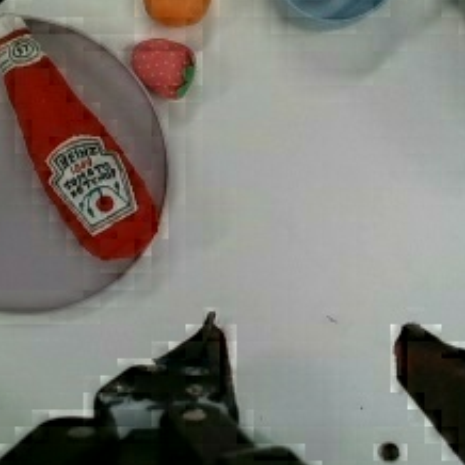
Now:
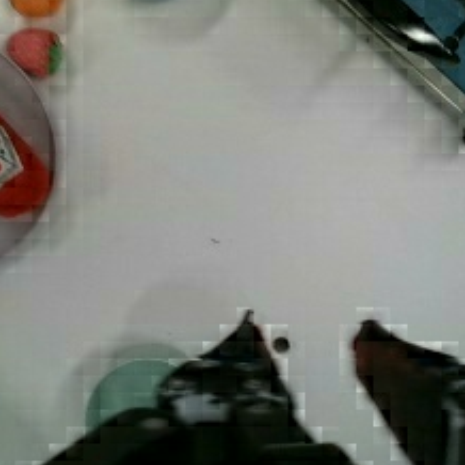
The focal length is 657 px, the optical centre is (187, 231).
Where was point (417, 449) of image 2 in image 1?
on the gripper
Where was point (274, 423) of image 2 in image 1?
on the gripper
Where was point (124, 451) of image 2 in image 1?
on the gripper
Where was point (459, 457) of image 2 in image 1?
on the gripper
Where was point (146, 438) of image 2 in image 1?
on the gripper
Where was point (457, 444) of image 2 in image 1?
on the gripper
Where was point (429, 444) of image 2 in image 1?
on the gripper
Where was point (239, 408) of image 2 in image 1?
on the gripper
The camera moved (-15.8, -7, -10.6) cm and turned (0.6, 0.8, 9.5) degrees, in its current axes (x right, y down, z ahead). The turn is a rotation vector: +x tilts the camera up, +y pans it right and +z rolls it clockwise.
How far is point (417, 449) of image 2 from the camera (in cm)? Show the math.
Same point in image 1: it moves with the camera, so can't triangulate
Depth ≈ 13.7 cm
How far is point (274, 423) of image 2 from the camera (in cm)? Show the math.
Same point in image 1: it moves with the camera, so can't triangulate
Depth ≈ 10.8 cm
